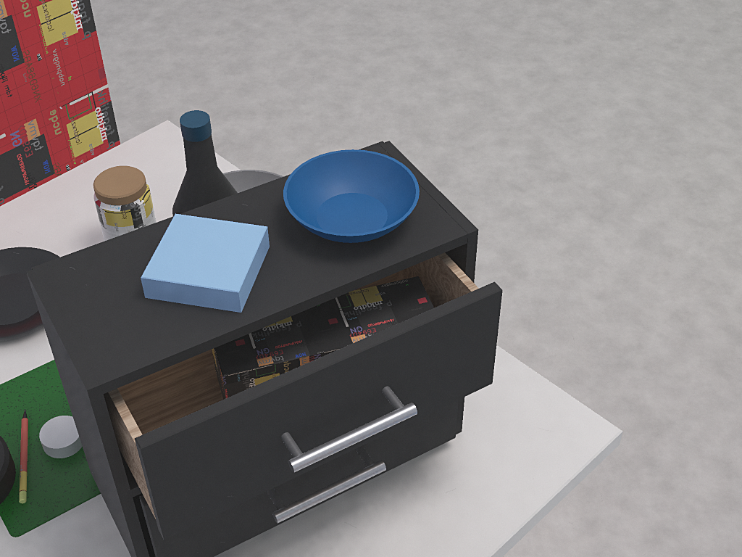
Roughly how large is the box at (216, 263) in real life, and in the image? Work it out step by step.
Actual size ≈ 8.9 cm
Edge pixels: (154, 254), (259, 270)
Size in pixels = √((259 − 154)² + (270 − 254)²) = 106 px
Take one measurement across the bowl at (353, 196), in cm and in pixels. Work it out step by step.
Actual size ≈ 11.9 cm
Edge pixels: (283, 196), (418, 196)
Size in pixels = 418 − 283 = 135 px
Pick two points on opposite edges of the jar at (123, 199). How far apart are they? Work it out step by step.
Actual size ≈ 6.6 cm
Edge pixels: (95, 207), (150, 193)
Size in pixels = √((150 − 95)² + (207 − 193)²) = 57 px
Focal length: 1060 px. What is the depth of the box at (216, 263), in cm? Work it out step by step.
Distance from the camera = focal length × actual size ÷ size in pixels = 1060 × 8.9 ÷ 106 = 89.0 cm
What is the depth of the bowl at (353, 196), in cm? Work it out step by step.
Distance from the camera = focal length × actual size ÷ size in pixels = 1060 × 11.9 ÷ 135 = 93.4 cm
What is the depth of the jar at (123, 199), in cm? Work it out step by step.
Distance from the camera = focal length × actual size ÷ size in pixels = 1060 × 6.6 ÷ 57 = 122.7 cm
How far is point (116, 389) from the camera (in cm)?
86.8
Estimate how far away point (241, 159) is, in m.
2.835
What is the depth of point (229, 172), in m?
1.416
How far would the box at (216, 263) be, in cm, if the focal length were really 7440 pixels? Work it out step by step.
Distance from the camera = focal length × actual size ÷ size in pixels = 7440 × 8.9 ÷ 106 = 624.7 cm
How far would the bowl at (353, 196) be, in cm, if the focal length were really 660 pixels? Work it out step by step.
Distance from the camera = focal length × actual size ÷ size in pixels = 660 × 11.9 ÷ 135 = 58.2 cm
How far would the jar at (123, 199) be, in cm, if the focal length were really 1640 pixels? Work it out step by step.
Distance from the camera = focal length × actual size ÷ size in pixels = 1640 × 6.6 ÷ 57 = 189.9 cm
